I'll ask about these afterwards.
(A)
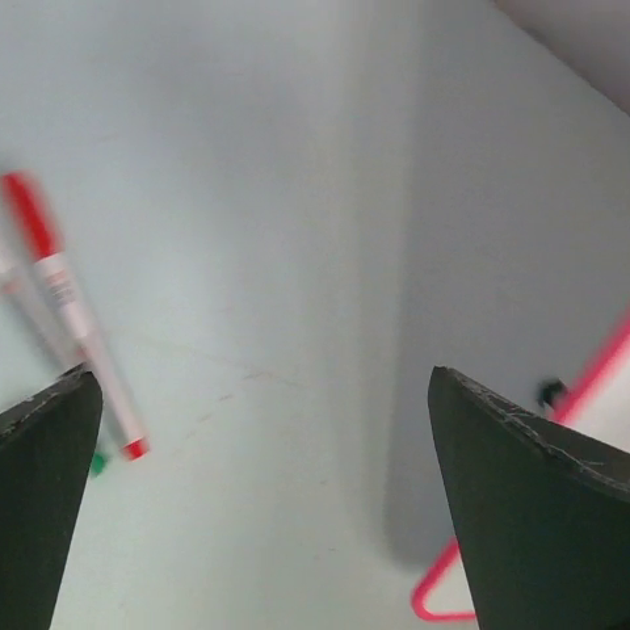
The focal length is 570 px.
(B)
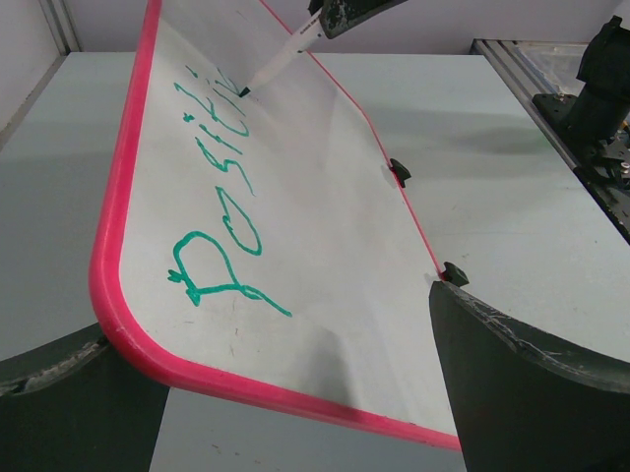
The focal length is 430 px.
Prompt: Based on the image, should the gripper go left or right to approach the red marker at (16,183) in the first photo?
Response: left

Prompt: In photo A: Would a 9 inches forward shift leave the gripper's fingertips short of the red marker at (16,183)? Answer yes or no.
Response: no

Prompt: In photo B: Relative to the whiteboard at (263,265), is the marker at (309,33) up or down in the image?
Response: up

